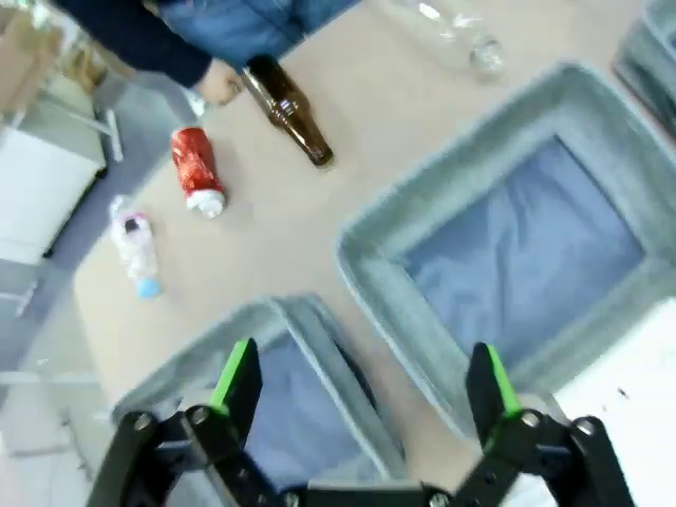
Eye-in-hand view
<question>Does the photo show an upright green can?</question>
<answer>no</answer>
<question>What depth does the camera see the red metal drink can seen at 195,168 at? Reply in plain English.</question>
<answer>The depth is 0.467 meters.</answer>
